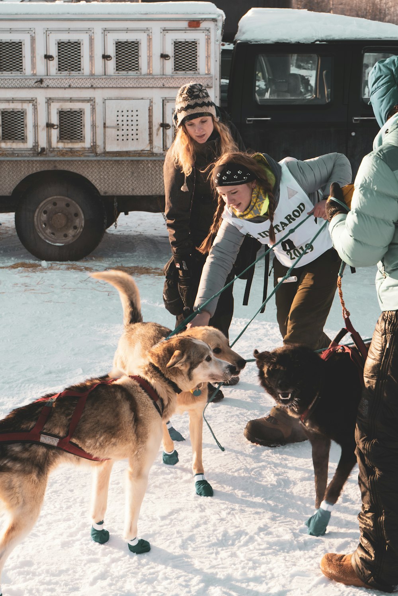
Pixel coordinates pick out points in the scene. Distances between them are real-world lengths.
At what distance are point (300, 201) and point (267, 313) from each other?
268 cm

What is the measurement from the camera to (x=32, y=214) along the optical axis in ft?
23.0

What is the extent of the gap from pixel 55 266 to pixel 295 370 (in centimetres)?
489

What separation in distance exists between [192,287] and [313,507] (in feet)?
5.21

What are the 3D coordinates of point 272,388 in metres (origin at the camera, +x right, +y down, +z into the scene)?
(0.33, 0.40, 2.64)

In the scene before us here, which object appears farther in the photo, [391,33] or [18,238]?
[18,238]

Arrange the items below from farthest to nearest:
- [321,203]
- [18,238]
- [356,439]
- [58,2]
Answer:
1. [18,238]
2. [58,2]
3. [321,203]
4. [356,439]

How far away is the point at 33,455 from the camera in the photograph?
7.14 ft

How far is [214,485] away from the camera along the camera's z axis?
9.93ft

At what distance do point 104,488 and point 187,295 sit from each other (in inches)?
61.3

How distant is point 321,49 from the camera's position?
651 cm

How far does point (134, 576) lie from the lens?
2.31 m

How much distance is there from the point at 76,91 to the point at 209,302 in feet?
14.7

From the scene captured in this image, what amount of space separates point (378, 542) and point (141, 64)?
5.75 m

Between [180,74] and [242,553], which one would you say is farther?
[180,74]

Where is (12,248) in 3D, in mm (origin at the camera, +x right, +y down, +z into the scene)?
(-2528, -672, 8047)

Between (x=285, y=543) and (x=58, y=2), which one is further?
(x=58, y=2)

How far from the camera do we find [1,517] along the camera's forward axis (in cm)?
263

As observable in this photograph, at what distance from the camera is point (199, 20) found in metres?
6.39

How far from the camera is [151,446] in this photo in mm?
2500

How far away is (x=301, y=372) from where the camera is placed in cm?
256

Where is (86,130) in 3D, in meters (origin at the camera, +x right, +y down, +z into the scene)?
(-1.27, -1.90, 6.73)

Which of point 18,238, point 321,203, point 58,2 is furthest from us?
point 18,238
